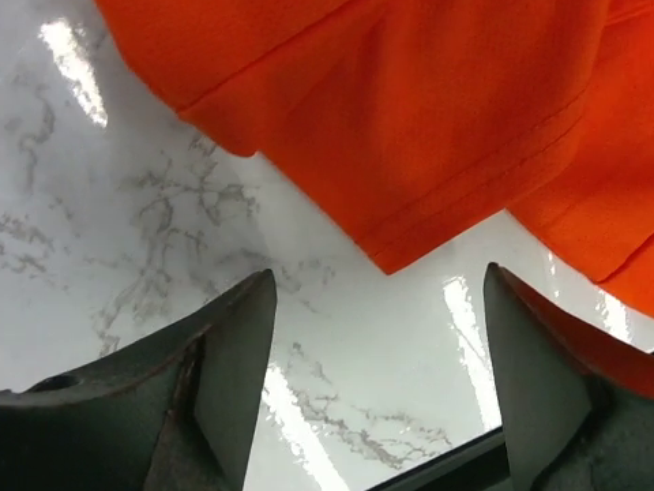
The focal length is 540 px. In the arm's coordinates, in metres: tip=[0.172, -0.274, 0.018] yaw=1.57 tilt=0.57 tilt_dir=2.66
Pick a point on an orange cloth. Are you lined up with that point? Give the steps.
Orange cloth: at (446, 56)
Spot straight below the gripper: (367, 267)
Offset right in the picture ≈ 0.017 m
Offset up in the picture ≈ 0.060 m
Picture right, in the arm's axes = (cos(yaw), sin(yaw)) = (cos(1.57), sin(1.57)) = (0.001, 1.000)
Picture up, in the arm's axes = (-sin(yaw), cos(yaw)) = (-1.000, 0.001)
Move = offset right · picture right + offset up · picture up = 0.017 · (0.001, 1.000) + 0.060 · (-1.000, 0.001) = (-0.060, 0.017) m
Goal = tip + move = (0.172, -0.274) + (-0.060, 0.017) = (0.112, -0.257) m
Length of the move = √((-0.060)² + 0.017²) = 0.062 m
Lined up (within 0.02 m)? 0.062 ≥ 0.02, so no
